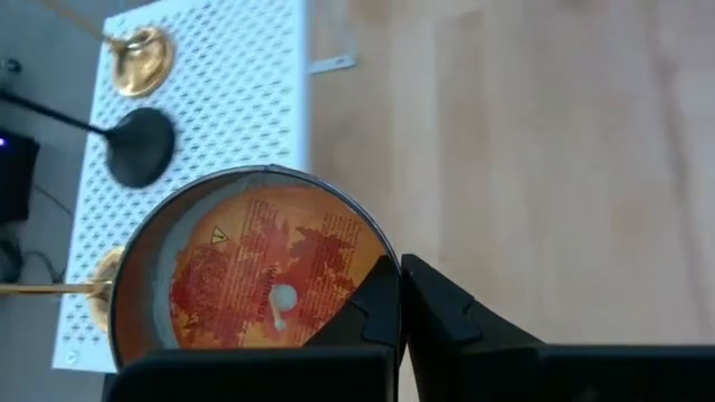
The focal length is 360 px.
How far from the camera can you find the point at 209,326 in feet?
0.370

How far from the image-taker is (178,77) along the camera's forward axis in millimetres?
303

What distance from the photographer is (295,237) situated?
0.359ft

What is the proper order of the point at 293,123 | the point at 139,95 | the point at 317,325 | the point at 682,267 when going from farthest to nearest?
the point at 139,95 > the point at 682,267 > the point at 293,123 > the point at 317,325

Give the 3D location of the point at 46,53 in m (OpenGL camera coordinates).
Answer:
(-1.857, 0.898, -2.116)

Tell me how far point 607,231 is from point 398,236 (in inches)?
6.99

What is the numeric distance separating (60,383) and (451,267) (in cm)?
198.8

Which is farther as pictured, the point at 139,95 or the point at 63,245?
the point at 63,245

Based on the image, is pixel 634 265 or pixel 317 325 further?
pixel 634 265

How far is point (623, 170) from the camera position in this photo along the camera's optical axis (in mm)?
302

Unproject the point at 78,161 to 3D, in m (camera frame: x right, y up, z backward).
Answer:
(-1.429, 0.221, -1.815)

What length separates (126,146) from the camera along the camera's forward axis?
0.281 m

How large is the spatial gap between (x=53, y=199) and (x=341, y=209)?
7.595 feet

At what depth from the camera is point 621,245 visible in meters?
0.292

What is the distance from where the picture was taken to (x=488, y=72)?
0.359m

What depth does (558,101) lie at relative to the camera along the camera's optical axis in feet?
1.088

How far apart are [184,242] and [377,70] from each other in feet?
1.106
